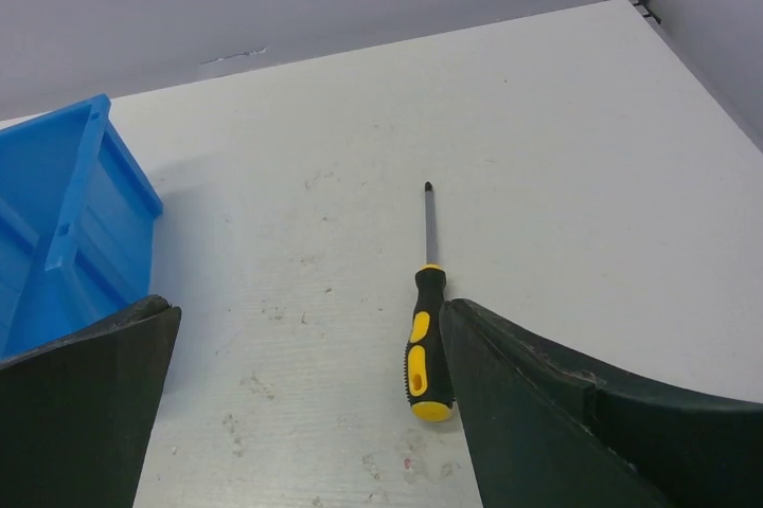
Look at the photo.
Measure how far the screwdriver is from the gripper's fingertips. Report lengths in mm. 120 mm, roughly.
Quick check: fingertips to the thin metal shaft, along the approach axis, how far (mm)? Approx. 195 mm.
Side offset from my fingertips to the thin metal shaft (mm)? About 95 mm to the right, I think.
